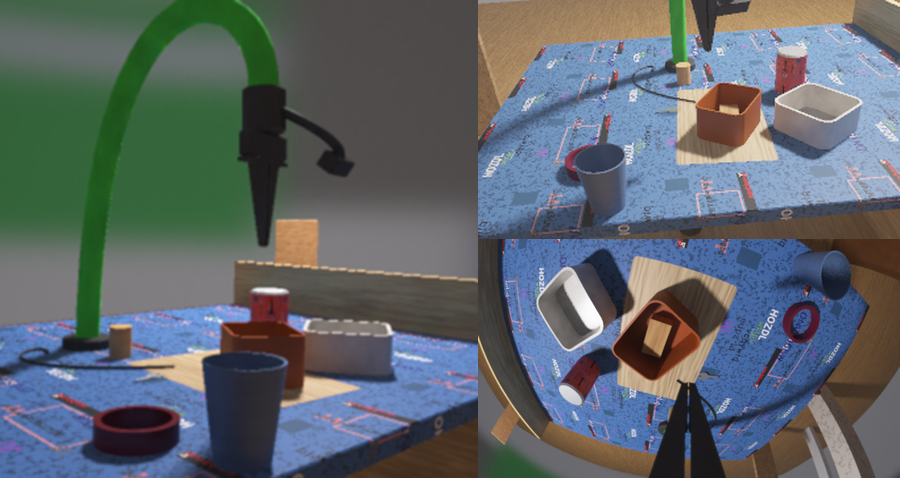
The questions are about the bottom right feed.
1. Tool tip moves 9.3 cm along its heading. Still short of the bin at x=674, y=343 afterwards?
yes
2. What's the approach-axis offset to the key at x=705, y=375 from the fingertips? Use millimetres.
195 mm
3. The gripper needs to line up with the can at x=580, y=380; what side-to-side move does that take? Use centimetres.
left: 24.7 cm
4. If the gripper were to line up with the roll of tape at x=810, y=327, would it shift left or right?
right
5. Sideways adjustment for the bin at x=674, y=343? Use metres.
left: 0.031 m
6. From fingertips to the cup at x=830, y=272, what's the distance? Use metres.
0.328 m
